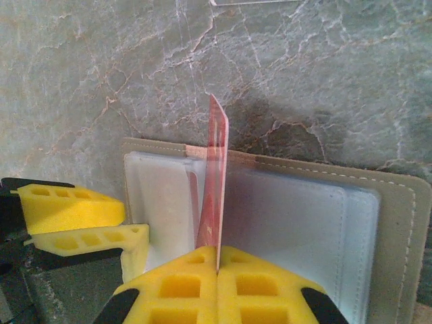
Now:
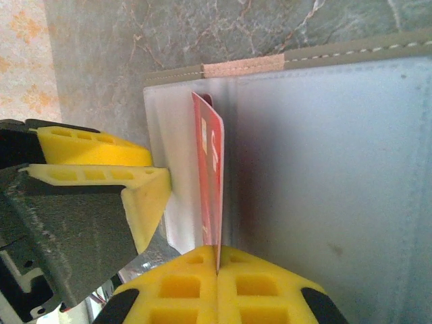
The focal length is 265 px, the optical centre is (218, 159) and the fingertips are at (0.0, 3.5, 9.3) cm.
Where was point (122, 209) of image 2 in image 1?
[120, 270]
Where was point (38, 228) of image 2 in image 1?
[50, 298]
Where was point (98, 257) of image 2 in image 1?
[94, 315]
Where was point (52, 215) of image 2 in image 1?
[63, 284]
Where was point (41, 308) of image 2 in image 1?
out of view
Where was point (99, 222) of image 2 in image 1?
[100, 284]
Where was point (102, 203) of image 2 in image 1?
[104, 267]
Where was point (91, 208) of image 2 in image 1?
[94, 273]
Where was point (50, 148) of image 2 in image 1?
[32, 210]
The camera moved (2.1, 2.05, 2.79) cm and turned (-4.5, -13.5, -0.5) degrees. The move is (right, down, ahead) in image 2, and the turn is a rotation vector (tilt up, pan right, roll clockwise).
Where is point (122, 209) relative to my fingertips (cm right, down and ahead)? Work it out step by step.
In image 1: (120, 270)
Lens distortion: small
Corrected for the turn = (120, 270) rotated by (4.5, 13.5, 0.5) degrees = (187, 240)
Parallax in x = 187 - 122 = 65 px
Pixels from centre = 187 - 218 = -31 px
Depth = (focal length * move right - pixels from centre * move ahead) / parallax = (265 * 2.1 - (-31) * 2.79) / 65 = (556.5 - (-86.49)) / 65 = 642.99 / 65 = 9.9 cm
Right of the camera = (x - centre x) * depth / focal length = (122 - 218) * 9.9 / 265 = -3.6 cm
Down from the camera = (y - centre y) * depth / focal length = (209 - 159) * 9.9 / 265 = 1.9 cm
Offset = (right, down, depth) - fingertips = (-3.6, 1.9, 9.9) - (0.0, 3.5, 9.3) = (-3.6, -1.6, 0.6) cm
Between the fingers? maybe
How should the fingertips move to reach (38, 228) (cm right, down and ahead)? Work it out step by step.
In image 1: (50, 298)
Lens distortion: small
Corrected for the turn = (50, 298) rotated by (4.5, 13.5, 0.5) degrees = (130, 258)
Parallax in x = 130 - 38 = 92 px
Pixels from centre = 130 - 218 = -88 px
Depth = (focal length * move right - pixels from centre * move ahead) / parallax = (265 * 2.1 - (-88) * 2.79) / 92 = (556.5 - (-245.52)) / 92 = 802.02 / 92 = 8.7 cm
Right of the camera = (x - centre x) * depth / focal length = (38 - 218) * 8.7 / 265 = -5.9 cm
Down from the camera = (y - centre y) * depth / focal length = (228 - 159) * 8.7 / 265 = 2.3 cm
Offset = (right, down, depth) - fingertips = (-5.9, 2.3, 8.7) - (0.0, 3.5, 9.3) = (-5.9, -1.2, -0.6) cm
Between the fingers? no
